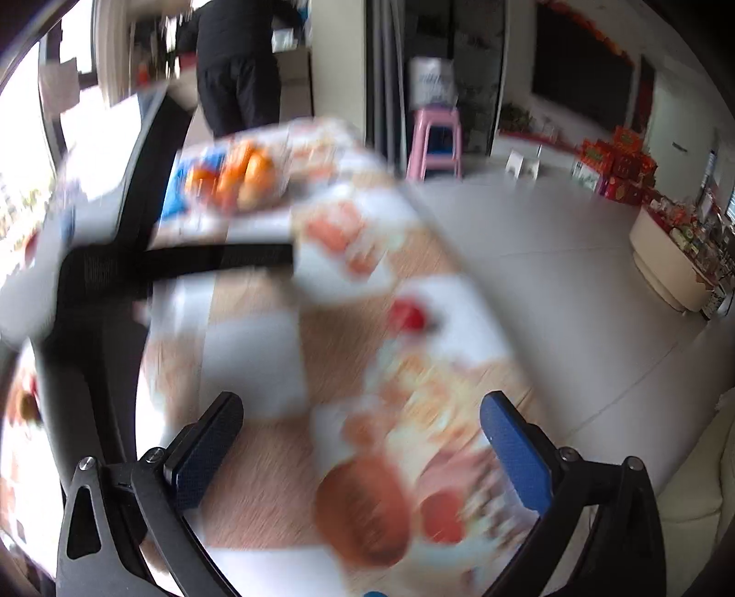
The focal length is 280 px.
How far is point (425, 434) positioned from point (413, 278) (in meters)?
0.10

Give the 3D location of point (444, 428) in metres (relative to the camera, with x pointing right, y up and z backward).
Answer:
(0.038, -0.052, -0.117)

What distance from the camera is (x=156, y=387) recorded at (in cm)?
13.2

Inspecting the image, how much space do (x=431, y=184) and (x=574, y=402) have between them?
136.7 centimetres

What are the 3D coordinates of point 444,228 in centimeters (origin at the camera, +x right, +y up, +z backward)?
(38.3, 38.9, -120.8)

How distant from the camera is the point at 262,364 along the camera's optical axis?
14.5 centimetres

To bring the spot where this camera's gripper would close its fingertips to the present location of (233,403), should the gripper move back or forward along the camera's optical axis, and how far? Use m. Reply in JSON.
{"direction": "back", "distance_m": 0.028}

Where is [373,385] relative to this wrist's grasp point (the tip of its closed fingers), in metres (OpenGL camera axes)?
(0.005, 0.001, -0.006)

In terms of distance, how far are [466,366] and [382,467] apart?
0.07 m

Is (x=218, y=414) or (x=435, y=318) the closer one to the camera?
(x=218, y=414)

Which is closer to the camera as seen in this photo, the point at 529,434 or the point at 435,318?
the point at 529,434

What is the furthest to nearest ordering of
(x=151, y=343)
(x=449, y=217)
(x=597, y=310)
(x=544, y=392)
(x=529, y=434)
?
(x=449, y=217)
(x=597, y=310)
(x=544, y=392)
(x=151, y=343)
(x=529, y=434)

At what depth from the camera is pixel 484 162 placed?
6.206 ft

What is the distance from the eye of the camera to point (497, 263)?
3.461 feet

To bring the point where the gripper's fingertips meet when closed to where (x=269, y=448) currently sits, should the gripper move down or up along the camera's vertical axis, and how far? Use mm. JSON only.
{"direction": "down", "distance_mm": 26}

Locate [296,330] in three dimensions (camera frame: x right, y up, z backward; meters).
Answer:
(-0.037, -0.010, -0.159)

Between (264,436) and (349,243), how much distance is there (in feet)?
0.48

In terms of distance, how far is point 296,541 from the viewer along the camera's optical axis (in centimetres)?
8.7

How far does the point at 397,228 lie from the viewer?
0.21 metres

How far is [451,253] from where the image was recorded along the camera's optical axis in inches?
7.81

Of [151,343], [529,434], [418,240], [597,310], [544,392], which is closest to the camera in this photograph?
[529,434]

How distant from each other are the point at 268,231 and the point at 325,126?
379 millimetres

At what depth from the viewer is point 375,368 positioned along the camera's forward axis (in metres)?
0.14

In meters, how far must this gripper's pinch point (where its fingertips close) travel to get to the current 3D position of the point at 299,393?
0.03

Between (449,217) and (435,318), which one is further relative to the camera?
(449,217)

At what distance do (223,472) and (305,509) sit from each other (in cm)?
4.3

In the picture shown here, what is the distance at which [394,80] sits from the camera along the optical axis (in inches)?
42.98
